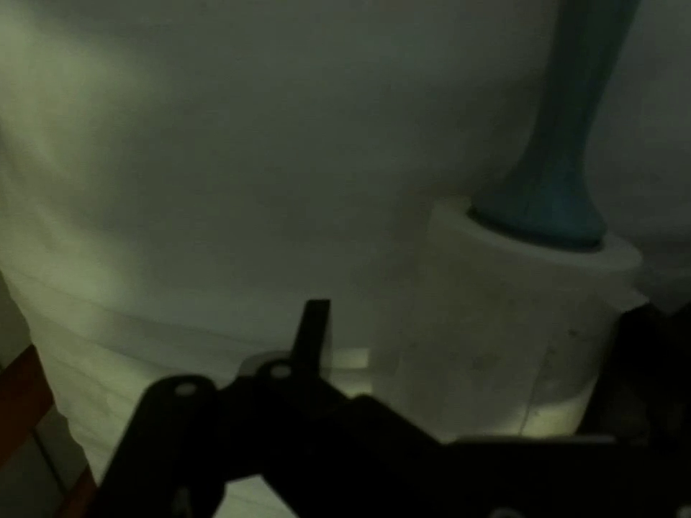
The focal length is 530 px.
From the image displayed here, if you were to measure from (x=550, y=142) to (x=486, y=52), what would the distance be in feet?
0.119

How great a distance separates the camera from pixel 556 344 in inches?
5.26

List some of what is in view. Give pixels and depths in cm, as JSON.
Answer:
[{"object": "lint roller", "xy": [558, 173], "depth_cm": 13.8}]

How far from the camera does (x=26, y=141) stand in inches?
7.53

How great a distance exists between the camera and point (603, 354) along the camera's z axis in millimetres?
143

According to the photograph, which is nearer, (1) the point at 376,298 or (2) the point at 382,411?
(2) the point at 382,411

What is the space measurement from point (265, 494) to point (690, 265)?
0.196 meters

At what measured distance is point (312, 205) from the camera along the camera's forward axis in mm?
183

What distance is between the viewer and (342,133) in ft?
0.559

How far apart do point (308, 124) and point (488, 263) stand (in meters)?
0.076

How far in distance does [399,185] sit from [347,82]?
0.037 m

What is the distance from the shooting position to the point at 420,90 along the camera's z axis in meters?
0.161

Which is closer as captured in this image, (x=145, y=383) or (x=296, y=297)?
(x=296, y=297)

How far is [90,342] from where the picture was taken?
22.6 centimetres

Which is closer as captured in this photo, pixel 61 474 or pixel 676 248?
pixel 676 248

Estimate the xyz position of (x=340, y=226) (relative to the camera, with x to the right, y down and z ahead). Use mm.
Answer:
(-2, -11, 185)

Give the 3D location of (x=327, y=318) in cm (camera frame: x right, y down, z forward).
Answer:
(-0.5, 1.6, 14.4)

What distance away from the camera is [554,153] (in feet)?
0.452
